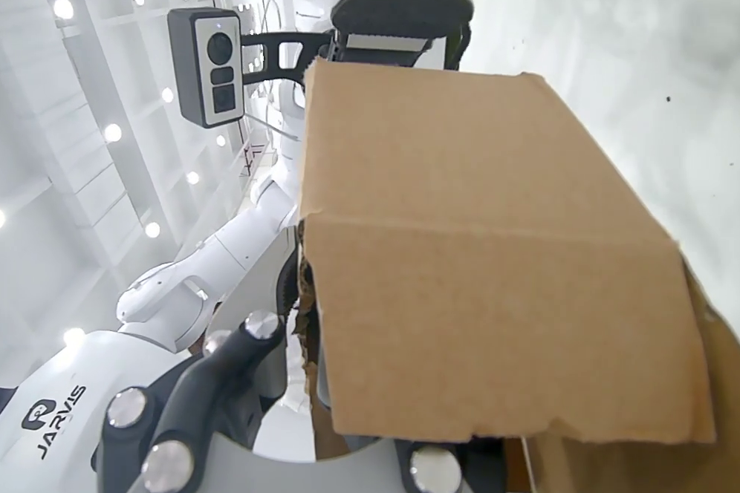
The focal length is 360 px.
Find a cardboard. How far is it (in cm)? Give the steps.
Position in the image: (498, 284)
Opposite edges: (303, 250), (678, 253)
Apparent size = √((678 − 303)² + (253 − 250)²) = 375 px
Physical size ≈ 6.9 cm
Distance from the camera = focal length × physical size ÷ apparent size = 360 × 6.9 ÷ 375 = 6.6 cm
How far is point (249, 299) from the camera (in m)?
0.096
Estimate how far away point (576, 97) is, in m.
0.282
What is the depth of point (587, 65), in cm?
26.4
